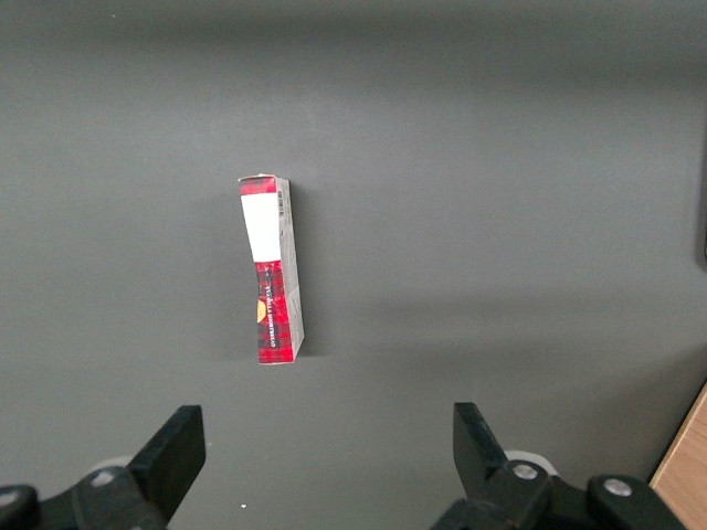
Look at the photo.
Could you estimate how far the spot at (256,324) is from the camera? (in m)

Its depth is about 0.572 metres.

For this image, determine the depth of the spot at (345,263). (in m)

The depth is 0.534 metres.

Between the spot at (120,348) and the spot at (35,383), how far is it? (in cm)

Just about 12.8 centimetres.

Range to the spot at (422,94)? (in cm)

About 49.7 centimetres.

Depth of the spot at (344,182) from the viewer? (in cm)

Approximately 51.6 centimetres.

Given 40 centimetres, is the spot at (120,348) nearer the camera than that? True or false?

false

